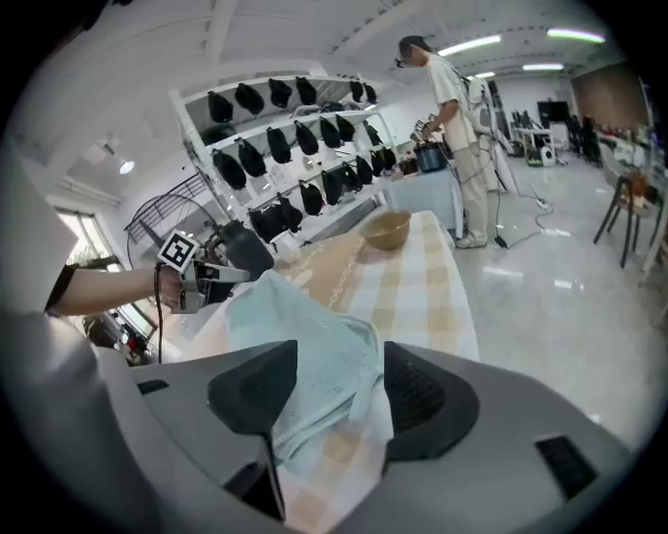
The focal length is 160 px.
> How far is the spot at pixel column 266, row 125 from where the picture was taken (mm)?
About 797 millimeters
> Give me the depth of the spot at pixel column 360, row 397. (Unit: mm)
About 122 millimeters
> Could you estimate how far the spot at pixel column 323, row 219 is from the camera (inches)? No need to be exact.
About 48 inches
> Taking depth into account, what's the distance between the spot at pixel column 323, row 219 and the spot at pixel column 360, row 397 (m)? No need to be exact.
About 1.19 meters
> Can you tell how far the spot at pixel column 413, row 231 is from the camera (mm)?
About 329 millimeters
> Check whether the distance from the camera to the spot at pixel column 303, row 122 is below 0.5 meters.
No
